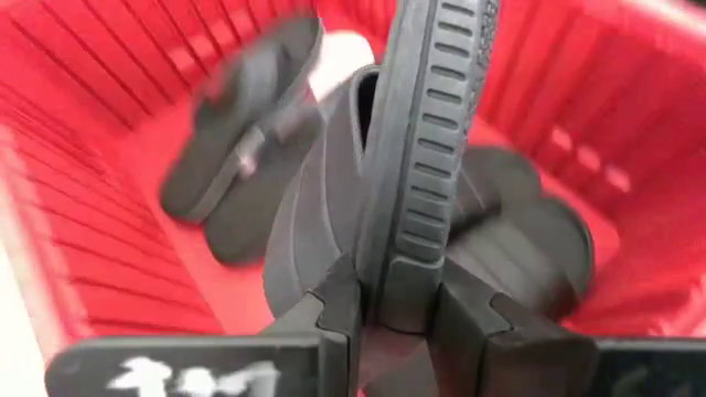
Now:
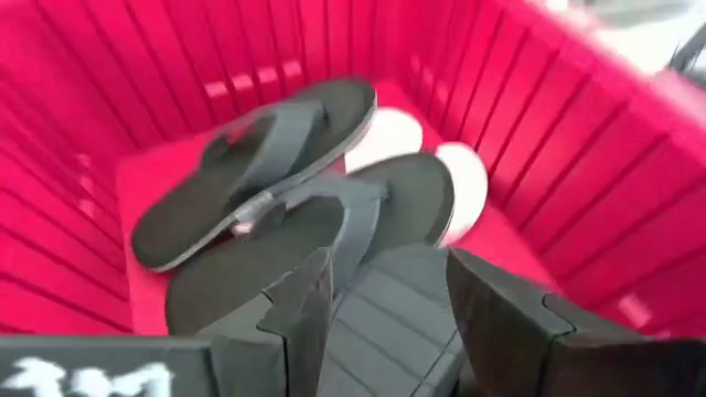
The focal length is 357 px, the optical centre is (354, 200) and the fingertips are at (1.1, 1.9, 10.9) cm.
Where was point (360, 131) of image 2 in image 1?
[316, 57]
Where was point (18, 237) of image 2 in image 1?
[72, 220]
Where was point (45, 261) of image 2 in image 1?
[110, 241]
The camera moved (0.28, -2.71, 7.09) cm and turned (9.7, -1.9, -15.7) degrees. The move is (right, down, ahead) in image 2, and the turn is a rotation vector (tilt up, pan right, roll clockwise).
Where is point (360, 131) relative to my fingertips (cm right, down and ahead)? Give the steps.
Same point in image 1: (316, 57)
Lens distortion: small, but there's too little parallax to triangulate reliably
Depth ≈ 33.6 cm
Right of the camera = (x − centre x) × depth / focal length = (360 − 354) × 33.6 / 357 = 0.6 cm
Down from the camera = (y − centre y) × depth / focal length = (131 − 200) × 33.6 / 357 = -6.5 cm
Offset = (right, down, depth) − fingertips = (0.6, -6.5, 33.6) − (1.1, 1.9, 10.9) = (-0.5, -8.4, 22.7) cm
Between the fingers? no
